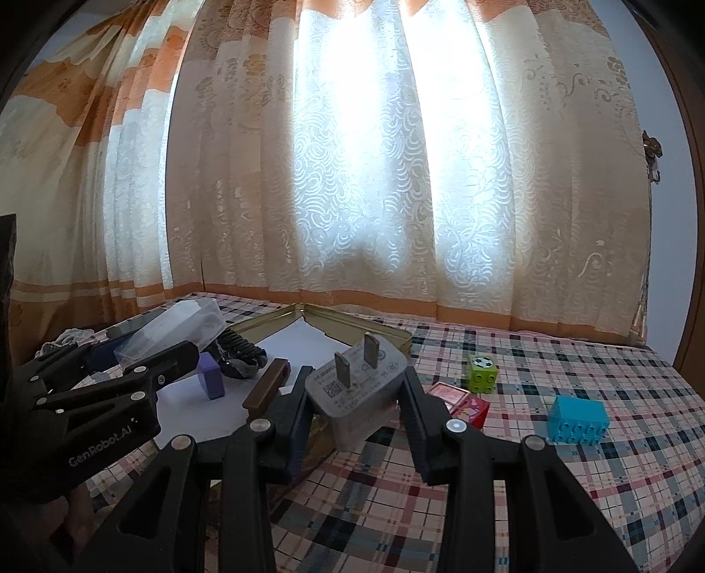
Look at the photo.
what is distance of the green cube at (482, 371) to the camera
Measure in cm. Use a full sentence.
The green cube at (482, 371) lies at roughly 27.4 cm from the camera.
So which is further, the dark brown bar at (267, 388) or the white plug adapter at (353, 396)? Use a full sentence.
From the camera's viewpoint, the farther of the dark brown bar at (267, 388) and the white plug adapter at (353, 396) is the dark brown bar.
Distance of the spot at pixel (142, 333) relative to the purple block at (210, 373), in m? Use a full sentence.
The 3D distance between the purple block at (210, 373) and the spot at pixel (142, 333) comes to 0.109 m.
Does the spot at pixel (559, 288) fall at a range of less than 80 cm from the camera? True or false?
True
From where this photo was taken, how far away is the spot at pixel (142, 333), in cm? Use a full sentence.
The camera sees the spot at pixel (142, 333) at a depth of 14.4 cm.
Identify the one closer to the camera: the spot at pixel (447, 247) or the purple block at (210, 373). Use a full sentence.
The spot at pixel (447, 247) and the purple block at (210, 373) differ in depth, and the closer of them is the purple block at (210, 373).
